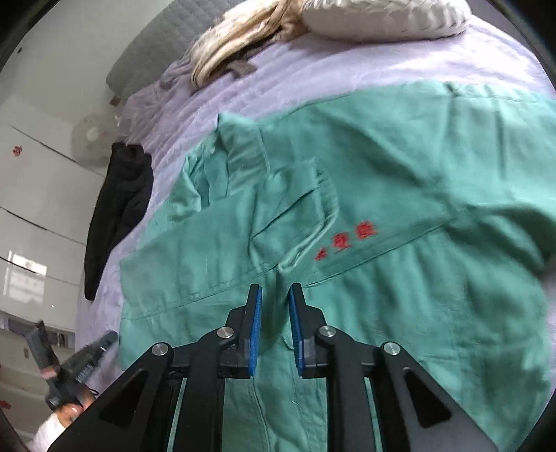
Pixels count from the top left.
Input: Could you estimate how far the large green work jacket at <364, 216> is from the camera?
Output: The depth is 14.2 cm.
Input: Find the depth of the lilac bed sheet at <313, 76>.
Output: The lilac bed sheet at <313, 76> sits about 25.1 cm away.
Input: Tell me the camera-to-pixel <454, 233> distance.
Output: The camera is 10.2 cm from pixel <454, 233>.
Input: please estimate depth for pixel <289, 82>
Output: Pixel <289, 82> sits about 27.6 cm away.
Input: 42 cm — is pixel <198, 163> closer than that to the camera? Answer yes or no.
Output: yes
